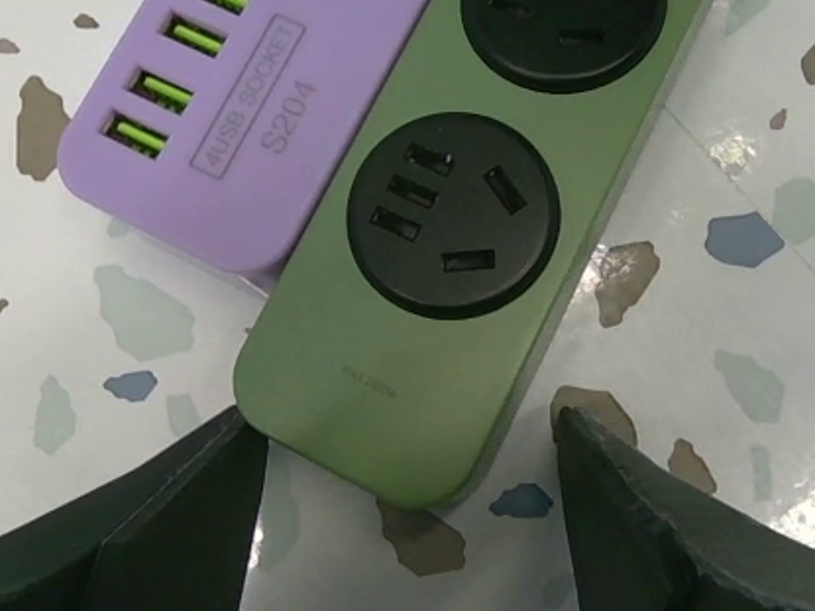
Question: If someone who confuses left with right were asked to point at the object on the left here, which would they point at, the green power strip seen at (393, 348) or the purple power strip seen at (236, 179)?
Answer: the green power strip

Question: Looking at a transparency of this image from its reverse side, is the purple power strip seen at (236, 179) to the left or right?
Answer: right

